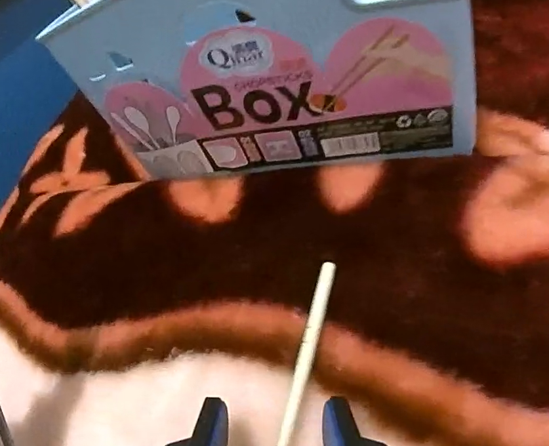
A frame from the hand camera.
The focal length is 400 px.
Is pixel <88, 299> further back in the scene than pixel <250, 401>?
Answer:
yep
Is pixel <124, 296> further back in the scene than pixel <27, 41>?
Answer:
nope
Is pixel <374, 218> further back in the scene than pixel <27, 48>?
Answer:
nope
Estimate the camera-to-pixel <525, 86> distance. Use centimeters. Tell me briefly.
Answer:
Maybe 19.2 cm.
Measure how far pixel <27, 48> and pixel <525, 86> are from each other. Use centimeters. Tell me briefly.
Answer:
Straight line: 68.9 cm.
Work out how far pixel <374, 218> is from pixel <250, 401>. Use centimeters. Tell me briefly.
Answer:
The distance is about 8.6 cm.
